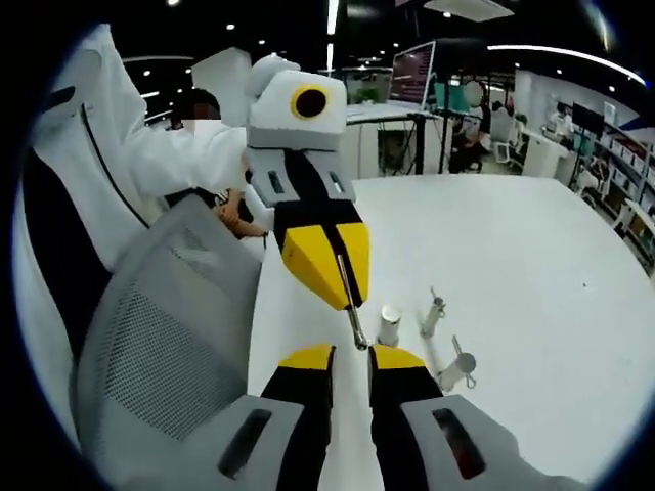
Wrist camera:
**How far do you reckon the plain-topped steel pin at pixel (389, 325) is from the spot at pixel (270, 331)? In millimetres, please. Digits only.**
152

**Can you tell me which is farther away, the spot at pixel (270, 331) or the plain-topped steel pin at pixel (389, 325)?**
spot at pixel (270, 331)

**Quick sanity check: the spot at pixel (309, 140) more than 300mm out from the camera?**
no

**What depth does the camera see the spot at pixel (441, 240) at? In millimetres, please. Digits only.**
352

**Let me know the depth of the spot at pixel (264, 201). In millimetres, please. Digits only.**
119

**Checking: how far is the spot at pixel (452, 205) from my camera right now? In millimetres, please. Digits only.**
440

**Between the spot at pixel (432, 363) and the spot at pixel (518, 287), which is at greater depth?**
spot at pixel (518, 287)

